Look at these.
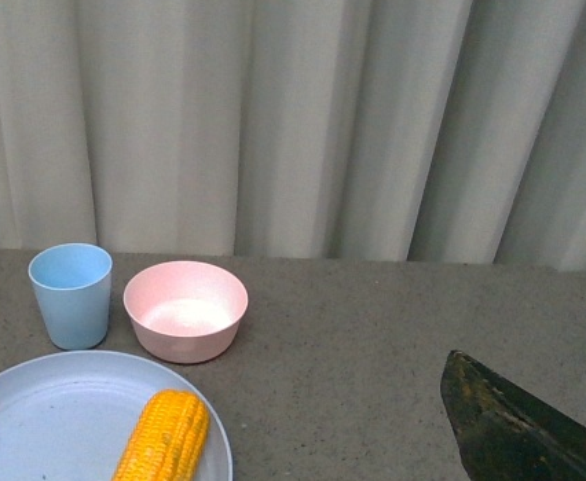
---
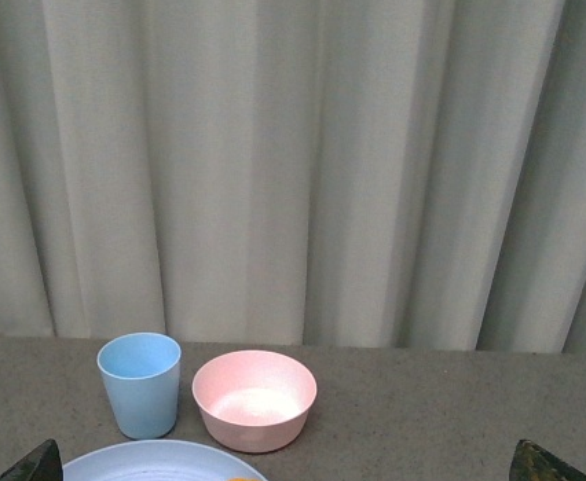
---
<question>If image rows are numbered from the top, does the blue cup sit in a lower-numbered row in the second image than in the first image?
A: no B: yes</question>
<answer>A: no</answer>
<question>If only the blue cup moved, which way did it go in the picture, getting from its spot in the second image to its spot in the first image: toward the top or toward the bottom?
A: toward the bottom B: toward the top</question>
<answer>B: toward the top</answer>
